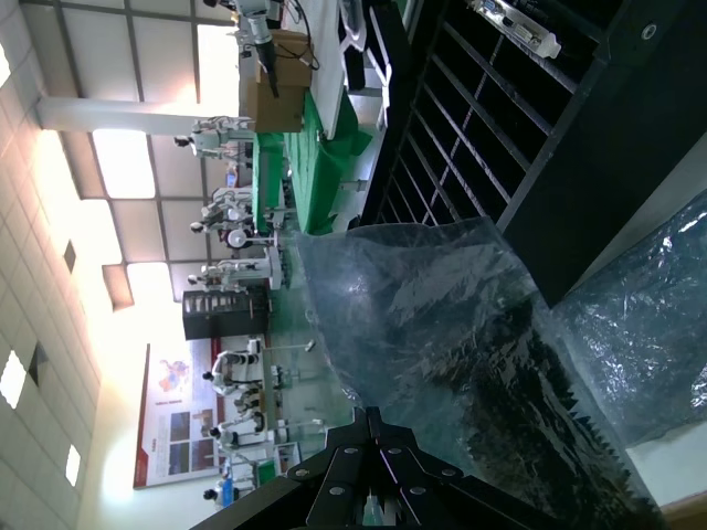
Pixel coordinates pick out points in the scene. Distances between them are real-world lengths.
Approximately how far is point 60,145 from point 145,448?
5.00 meters

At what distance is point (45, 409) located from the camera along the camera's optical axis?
565.1 cm

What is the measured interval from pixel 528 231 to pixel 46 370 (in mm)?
6931

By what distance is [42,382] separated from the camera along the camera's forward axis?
5570 millimetres

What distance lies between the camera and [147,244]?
7.85m

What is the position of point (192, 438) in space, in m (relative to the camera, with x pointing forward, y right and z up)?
(7.523, -2.753, -3.074)

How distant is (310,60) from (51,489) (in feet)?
22.09

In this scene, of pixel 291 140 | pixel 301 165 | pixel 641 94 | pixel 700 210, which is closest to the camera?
pixel 641 94

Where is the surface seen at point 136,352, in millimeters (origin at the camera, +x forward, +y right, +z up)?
(8155, -4050, -1701)

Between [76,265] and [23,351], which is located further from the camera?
[76,265]

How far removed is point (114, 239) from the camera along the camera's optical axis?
24.739 feet

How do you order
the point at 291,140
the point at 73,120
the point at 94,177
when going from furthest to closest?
the point at 94,177 → the point at 73,120 → the point at 291,140

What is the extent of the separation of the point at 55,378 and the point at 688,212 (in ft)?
23.86

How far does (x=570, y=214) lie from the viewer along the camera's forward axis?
0.39 meters

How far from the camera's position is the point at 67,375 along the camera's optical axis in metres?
6.33

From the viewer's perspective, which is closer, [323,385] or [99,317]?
[323,385]

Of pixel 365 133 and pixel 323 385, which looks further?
pixel 323 385

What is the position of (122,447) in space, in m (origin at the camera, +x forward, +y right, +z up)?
(7.148, -3.803, -3.079)

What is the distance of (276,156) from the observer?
4.63 meters

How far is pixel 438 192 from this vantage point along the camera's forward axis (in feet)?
1.91

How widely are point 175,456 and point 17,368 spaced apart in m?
3.21

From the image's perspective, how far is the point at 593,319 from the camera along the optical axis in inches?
17.72

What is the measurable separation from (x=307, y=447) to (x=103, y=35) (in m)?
6.08
